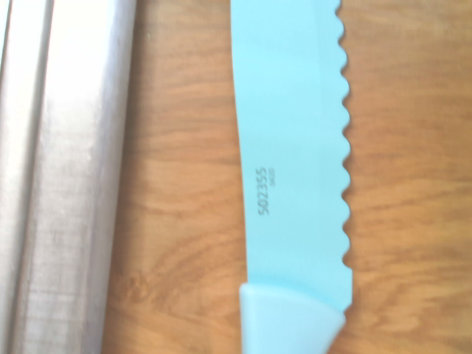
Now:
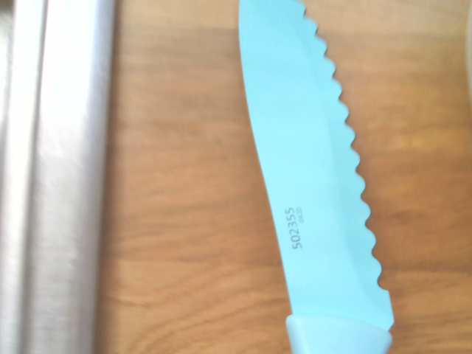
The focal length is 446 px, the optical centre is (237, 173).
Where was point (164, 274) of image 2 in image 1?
[200, 179]
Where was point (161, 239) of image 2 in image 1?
[198, 136]
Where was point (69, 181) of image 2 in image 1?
[89, 53]
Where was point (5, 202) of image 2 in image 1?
[10, 76]
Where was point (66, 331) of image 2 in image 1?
[81, 235]
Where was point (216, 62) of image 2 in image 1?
out of view
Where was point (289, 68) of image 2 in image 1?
out of view
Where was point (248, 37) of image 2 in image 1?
out of view
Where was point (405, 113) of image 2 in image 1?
out of view
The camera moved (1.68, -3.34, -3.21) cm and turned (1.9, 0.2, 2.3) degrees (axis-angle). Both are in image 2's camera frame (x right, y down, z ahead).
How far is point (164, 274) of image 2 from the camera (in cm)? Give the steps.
Same point in image 1: (200, 179)
Lens distortion: small
Corrected for the turn = (200, 179) rotated by (-1.9, -0.2, -2.3) degrees = (199, 195)
Disparity in y = 195 - 274 = -79 px
Pixels from centre = 195 - 173 = 22 px
Depth = (focal length * move down - pixels from centre * move ahead) / disparity = (446 * (-3.34) - 22 * (-3.21)) / (-79) = (-1489.64 - (-70.62)) / (-79) = -1419.02 / (-79) = 18.0 cm
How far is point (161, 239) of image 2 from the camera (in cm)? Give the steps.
Same point in image 1: (198, 136)
Lens distortion: small
Corrected for the turn = (198, 136) rotated by (-1.9, -0.2, -2.3) degrees = (195, 152)
Disparity in y = 152 - 239 = -87 px
Pixels from centre = 152 - 173 = -21 px
Depth = (focal length * move down - pixels from centre * move ahead) / disparity = (446 * (-3.34) - (-21) * (-3.21)) / (-87) = (-1489.64 - 67.41) / (-87) = -1557.05 / (-87) = 17.9 cm
